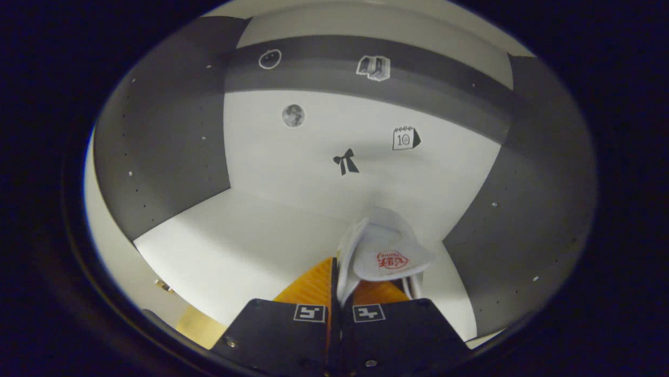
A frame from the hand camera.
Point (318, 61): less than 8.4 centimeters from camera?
no
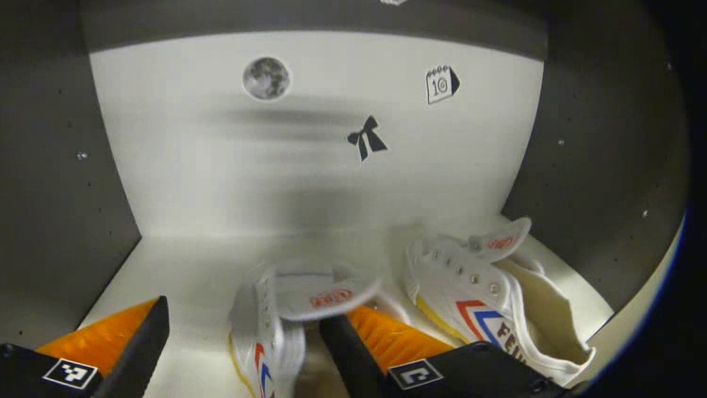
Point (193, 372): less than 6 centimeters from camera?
no
